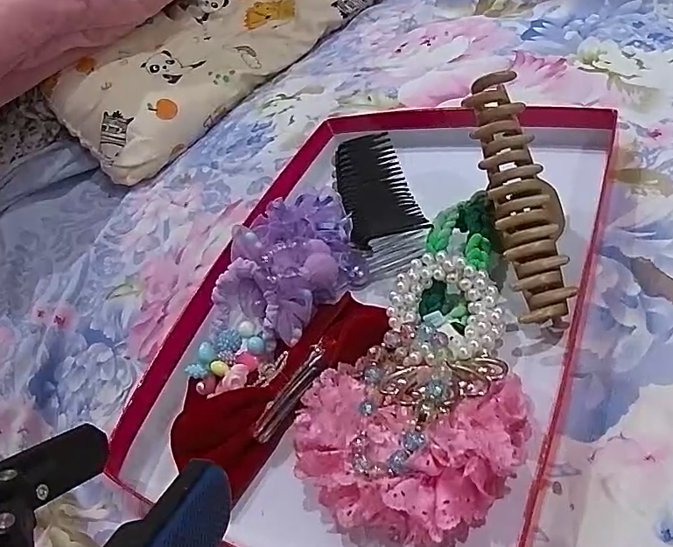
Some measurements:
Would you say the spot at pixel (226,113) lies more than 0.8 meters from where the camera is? No.
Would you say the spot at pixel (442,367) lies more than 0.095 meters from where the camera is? Yes.
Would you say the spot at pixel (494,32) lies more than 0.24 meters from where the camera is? Yes.
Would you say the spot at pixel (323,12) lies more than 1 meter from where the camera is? No.
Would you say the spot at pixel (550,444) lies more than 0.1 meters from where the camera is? Yes.
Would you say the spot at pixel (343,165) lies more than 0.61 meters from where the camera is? No.
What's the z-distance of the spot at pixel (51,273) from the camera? 0.466 meters.
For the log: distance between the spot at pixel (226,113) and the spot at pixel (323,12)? 0.169 meters.
